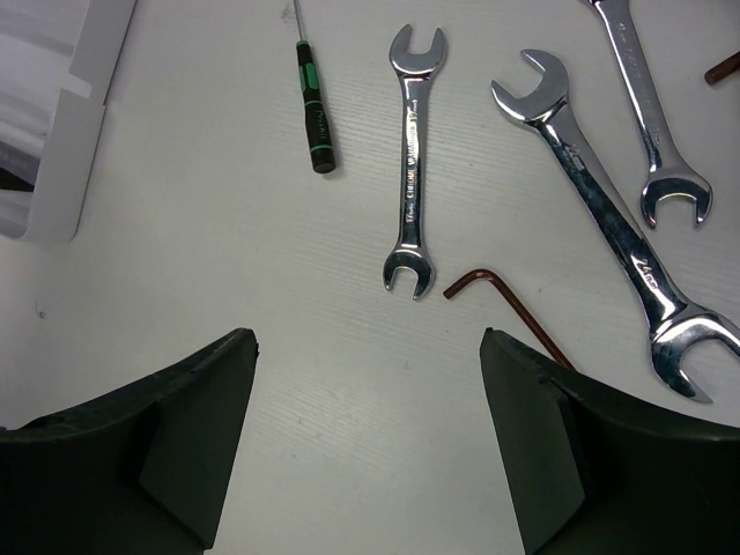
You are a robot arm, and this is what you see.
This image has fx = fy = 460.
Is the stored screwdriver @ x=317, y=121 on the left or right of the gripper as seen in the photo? Left.
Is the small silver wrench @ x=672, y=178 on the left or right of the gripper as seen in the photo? Right.
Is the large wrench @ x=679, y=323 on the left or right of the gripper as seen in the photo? Right.
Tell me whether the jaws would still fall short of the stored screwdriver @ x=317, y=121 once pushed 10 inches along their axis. Nope.
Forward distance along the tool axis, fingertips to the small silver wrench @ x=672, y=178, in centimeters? Approx. 12.3 centimeters.
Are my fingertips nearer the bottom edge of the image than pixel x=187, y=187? Yep.
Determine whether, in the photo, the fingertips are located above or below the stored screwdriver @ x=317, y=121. Below.
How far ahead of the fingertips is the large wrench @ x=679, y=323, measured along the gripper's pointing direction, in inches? Approx. 2.4 inches.
